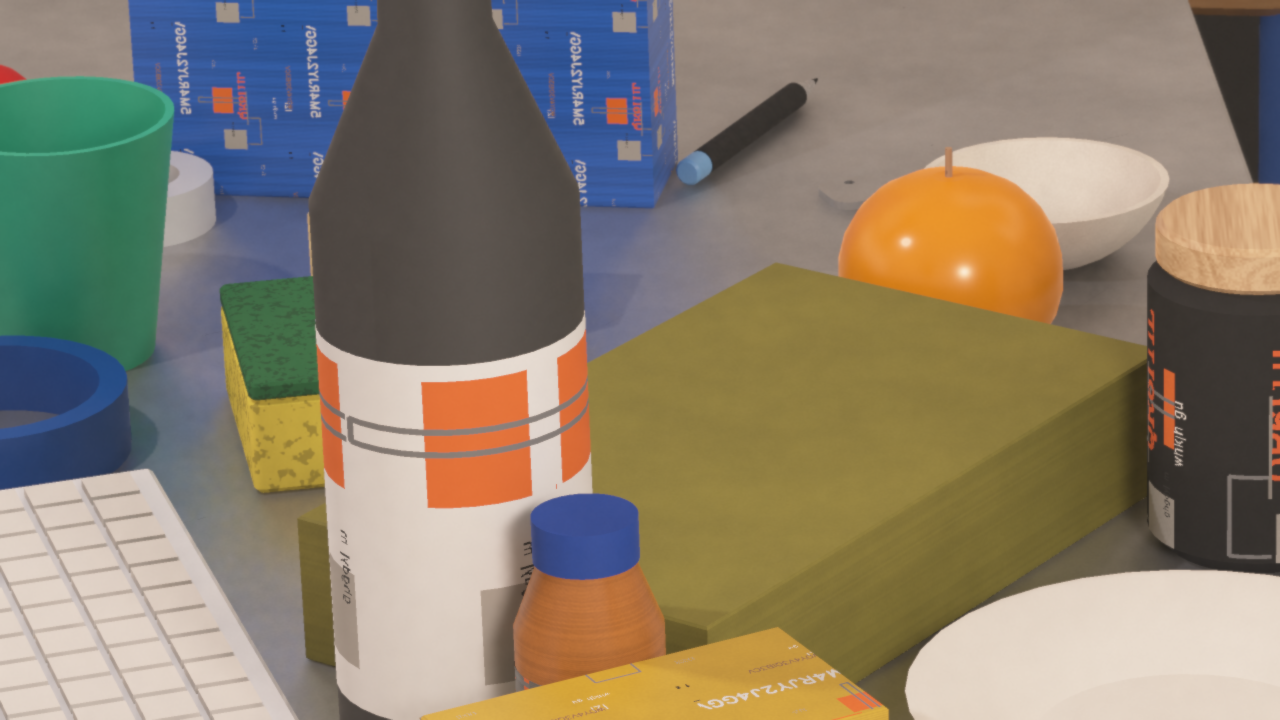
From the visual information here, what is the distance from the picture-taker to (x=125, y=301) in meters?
1.935

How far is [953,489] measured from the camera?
5.624 feet

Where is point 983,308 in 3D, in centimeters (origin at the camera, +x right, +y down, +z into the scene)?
(11.5, -1.7, 187.5)

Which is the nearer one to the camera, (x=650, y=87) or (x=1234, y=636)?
(x=1234, y=636)

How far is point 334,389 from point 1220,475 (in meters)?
0.322

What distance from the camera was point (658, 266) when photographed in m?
2.026

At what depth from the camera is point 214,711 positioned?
1.650 metres

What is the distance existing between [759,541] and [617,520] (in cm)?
14.0

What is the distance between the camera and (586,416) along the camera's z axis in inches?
62.15

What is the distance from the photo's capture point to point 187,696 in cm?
165.9

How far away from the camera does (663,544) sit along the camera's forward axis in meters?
1.673

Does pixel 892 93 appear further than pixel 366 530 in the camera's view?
Yes

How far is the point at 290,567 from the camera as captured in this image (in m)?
1.787

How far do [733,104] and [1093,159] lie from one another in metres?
0.191

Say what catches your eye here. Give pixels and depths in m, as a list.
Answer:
- bottle [585, 593]: 1.537 m
- pen [743, 132]: 2.132 m

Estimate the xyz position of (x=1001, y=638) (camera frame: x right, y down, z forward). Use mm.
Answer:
(109, 84, 1678)

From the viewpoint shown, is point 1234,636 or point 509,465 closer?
point 509,465

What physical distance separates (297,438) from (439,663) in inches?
10.86
